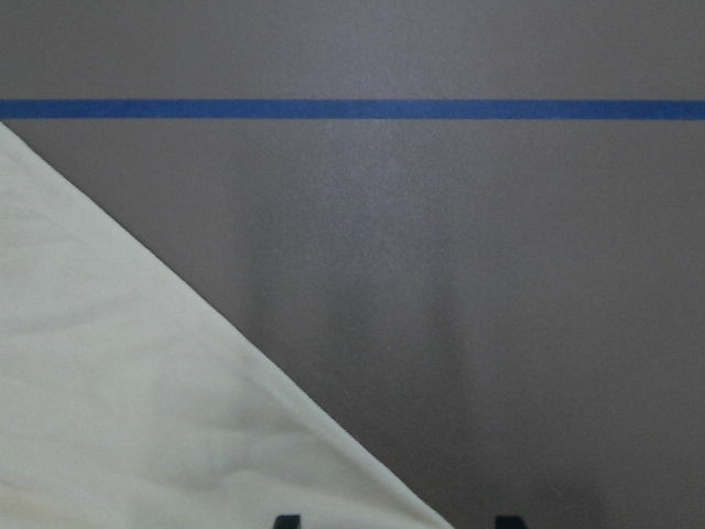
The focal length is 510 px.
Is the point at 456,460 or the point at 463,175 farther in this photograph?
the point at 463,175

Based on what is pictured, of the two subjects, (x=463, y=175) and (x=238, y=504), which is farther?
(x=463, y=175)

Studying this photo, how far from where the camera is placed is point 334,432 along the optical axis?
17.2 cm

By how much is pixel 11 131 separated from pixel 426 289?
19.1cm

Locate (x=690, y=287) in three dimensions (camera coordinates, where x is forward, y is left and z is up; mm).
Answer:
(190, -126, -9)

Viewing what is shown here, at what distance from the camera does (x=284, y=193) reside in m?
0.207

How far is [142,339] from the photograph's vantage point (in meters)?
0.186

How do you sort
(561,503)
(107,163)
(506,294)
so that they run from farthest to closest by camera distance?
(107,163) → (506,294) → (561,503)

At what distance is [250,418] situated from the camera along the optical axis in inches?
6.89

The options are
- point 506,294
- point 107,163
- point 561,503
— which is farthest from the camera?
point 107,163

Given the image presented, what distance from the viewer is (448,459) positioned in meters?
0.170

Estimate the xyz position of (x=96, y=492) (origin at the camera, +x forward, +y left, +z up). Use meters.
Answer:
(0.167, 0.085, -0.075)

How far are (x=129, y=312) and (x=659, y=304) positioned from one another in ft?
0.643

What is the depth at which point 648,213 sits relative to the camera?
0.201m

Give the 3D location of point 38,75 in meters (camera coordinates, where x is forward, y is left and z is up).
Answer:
(0.232, 0.144, 0.086)

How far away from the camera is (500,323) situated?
0.186 metres

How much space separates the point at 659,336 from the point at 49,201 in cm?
24.1

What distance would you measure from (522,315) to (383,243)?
58 millimetres

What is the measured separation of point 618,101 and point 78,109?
0.775 feet

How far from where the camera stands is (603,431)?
172 mm

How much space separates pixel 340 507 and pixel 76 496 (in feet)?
0.285

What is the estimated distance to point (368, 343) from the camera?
7.26 inches

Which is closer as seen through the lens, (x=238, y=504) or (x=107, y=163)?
(x=238, y=504)
